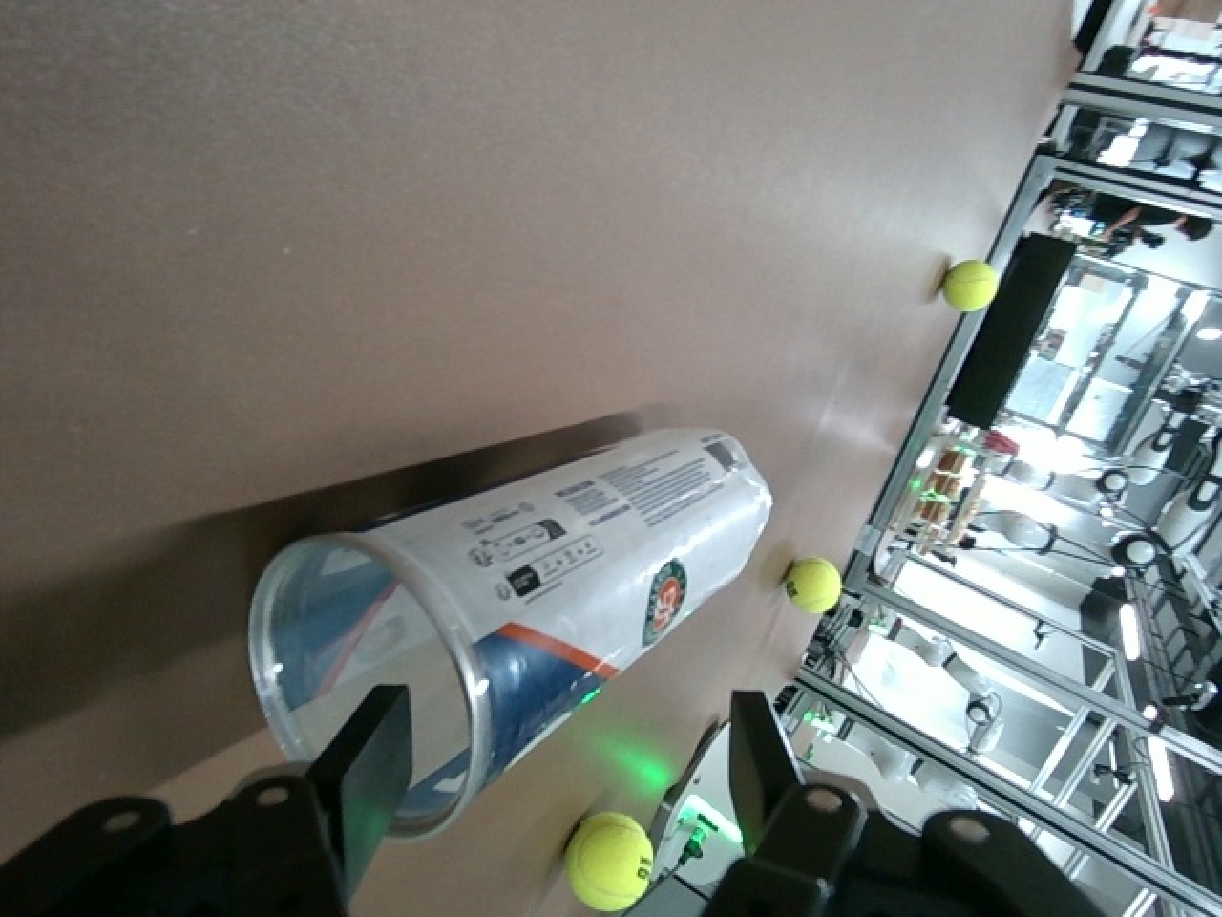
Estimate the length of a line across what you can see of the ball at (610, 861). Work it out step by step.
Real span ≈ 6.3 cm
Edge pixels: (566, 861), (652, 861)
Span in the image = 652 - 566 = 86 px
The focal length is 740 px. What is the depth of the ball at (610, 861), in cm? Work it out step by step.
Distance = focal length · real span / span in the image = 740 · 6.3 / 86 = 54.2 cm
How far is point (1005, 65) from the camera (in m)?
0.73
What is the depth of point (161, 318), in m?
0.14
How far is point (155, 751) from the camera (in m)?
0.18
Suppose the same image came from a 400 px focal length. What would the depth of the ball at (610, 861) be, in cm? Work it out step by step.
Distance = focal length · real span / span in the image = 400 · 6.3 / 86 = 29.3 cm
